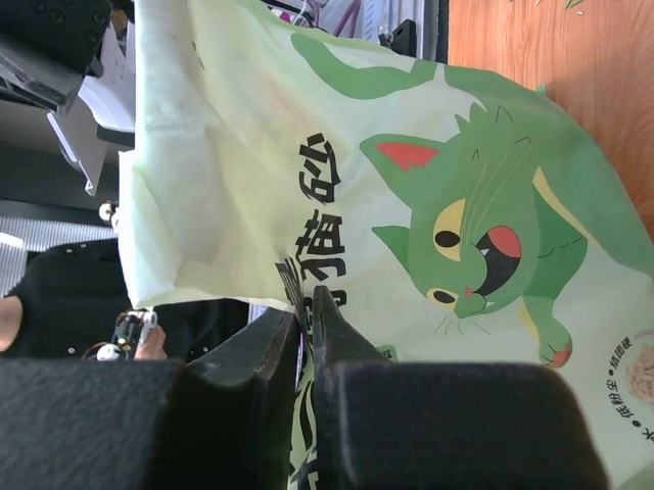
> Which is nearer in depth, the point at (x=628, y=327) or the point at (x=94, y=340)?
point at (x=628, y=327)
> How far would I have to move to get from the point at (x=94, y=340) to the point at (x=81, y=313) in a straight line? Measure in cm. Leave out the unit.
7.9
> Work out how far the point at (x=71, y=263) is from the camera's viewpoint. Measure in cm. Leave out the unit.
109.9
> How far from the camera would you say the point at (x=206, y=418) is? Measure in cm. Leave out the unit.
4.7
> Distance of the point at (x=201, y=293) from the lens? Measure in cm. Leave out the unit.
11.5
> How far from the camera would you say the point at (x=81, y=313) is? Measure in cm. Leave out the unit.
103.1
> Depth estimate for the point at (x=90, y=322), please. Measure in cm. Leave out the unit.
102.9
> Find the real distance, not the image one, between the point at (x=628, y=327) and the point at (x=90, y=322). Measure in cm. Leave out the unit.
114.2
